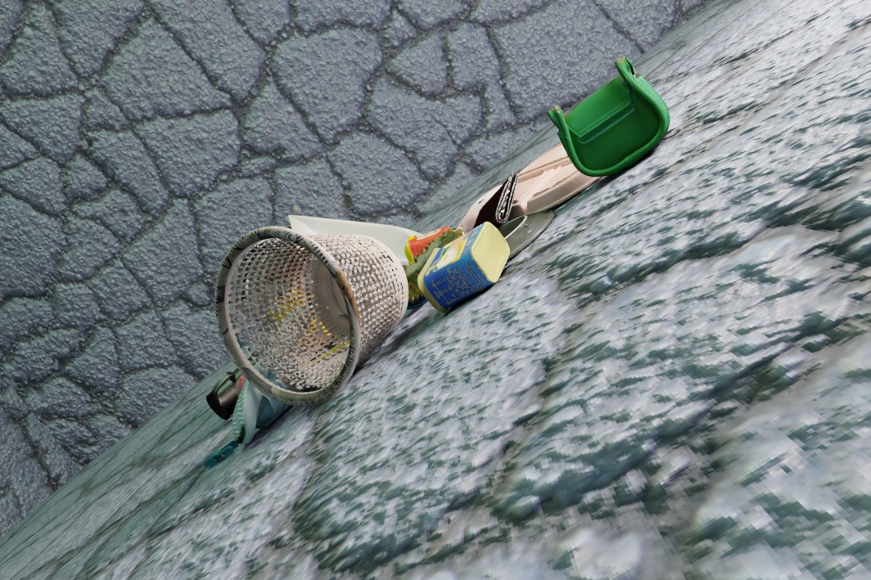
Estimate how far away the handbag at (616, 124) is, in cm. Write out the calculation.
Opposite edges: (568, 157), (656, 91)
Physical span ≈ 14.0 cm
Span in pixels = √((656 − 568)² + (157 − 91)²) = 110 px
Focal length ≈ 750 px
Depth = focal length × physical span / span in pixels = 750 × 14.0 / 110 = 95.5 cm
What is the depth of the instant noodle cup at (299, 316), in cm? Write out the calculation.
Opposite edges: (317, 269), (318, 363)
Physical span ≈ 17.1 cm
Span in pixels = √((318 − 317)² + (363 − 269)²) = 94 px
Depth = focal length × physical span / span in pixels = 750 × 17.1 / 94 = 136.4 cm
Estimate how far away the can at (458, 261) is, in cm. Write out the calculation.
Opposite edges: (421, 292), (507, 243)
Physical span ≈ 12.0 cm
Span in pixels = √((507 − 421)² + (292 − 243)²) = 99 px
Depth = focal length × physical span / span in pixels = 750 × 12.0 / 99 = 90.9 cm
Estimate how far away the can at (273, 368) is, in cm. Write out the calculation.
Opposite edges: (239, 363), (313, 365)
Physical span ≈ 12.6 cm
Span in pixels = √((313 − 239)² + (365 − 363)²) = 74 px
Depth = focal length × physical span / span in pixels = 750 × 12.6 / 74 = 127.7 cm
